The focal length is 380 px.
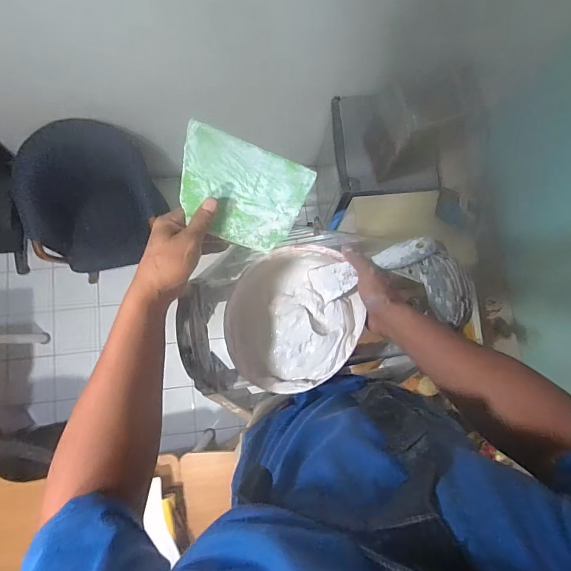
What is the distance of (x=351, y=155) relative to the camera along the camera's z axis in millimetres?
1858

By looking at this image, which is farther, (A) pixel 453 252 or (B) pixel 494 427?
(A) pixel 453 252

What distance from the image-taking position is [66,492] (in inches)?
13.12

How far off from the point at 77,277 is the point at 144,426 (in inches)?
97.09

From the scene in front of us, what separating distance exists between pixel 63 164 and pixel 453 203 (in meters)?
2.01

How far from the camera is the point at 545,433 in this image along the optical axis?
35.2 cm

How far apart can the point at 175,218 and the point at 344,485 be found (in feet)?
1.09

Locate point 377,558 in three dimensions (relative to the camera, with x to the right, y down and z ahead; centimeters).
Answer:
(5.2, 15.2, 21.3)

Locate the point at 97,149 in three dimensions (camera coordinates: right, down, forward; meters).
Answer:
(-1.051, -0.771, 2.188)

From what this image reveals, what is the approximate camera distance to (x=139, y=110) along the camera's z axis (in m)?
2.54

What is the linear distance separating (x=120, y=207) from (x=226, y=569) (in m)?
2.44

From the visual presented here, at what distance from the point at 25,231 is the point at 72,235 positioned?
228mm

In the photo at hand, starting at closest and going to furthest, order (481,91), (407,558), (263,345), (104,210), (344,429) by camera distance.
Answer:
(407,558), (344,429), (263,345), (481,91), (104,210)

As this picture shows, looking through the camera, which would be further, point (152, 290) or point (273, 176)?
point (273, 176)

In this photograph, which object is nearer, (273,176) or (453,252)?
(273,176)

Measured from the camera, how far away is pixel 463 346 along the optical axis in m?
0.45

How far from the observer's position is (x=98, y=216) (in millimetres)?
2332

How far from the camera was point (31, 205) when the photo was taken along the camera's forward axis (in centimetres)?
212.9

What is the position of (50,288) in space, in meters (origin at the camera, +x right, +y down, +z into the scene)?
(-1.521, 0.016, 2.547)

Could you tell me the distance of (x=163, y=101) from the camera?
2477 millimetres

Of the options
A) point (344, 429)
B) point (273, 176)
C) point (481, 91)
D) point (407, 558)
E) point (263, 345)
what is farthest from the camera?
point (481, 91)

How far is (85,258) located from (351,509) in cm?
250.1

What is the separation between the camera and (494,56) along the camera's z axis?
146.2 cm
